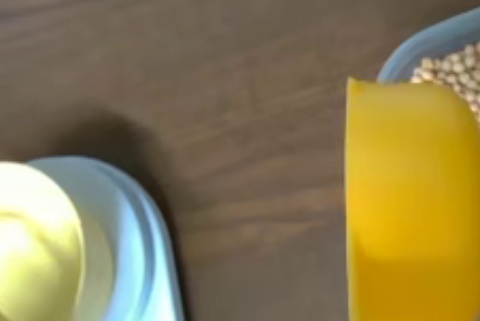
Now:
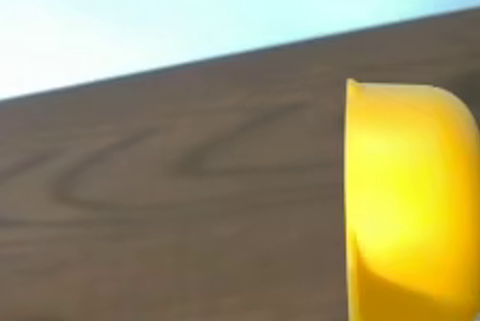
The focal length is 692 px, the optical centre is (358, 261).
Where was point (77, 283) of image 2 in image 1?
[102, 62]
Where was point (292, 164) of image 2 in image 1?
out of view
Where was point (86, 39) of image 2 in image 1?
out of view
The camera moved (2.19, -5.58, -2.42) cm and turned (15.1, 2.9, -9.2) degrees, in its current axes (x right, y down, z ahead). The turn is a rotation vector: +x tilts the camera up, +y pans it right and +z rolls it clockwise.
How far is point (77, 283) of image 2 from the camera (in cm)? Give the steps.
In image 1: (102, 62)
Lens distortion: small
Corrected for the turn = (102, 62) rotated by (-15.1, -2.9, 9.2) degrees = (94, 207)
Shift in y = 207 - 283 = -76 px
Pixels from centre = 207 - 261 = -54 px
Depth = (focal length × move down - pixels from centre × move ahead) / shift = (692 × (-5.58) - (-54) × (-2.42)) / (-76) = (-3861.36 - 130.68) / (-76) = -3992.04 / (-76) = 52.5 cm
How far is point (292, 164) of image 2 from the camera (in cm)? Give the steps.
In image 1: out of view, so can't triangulate
Estimated depth ≈ 53.3 cm
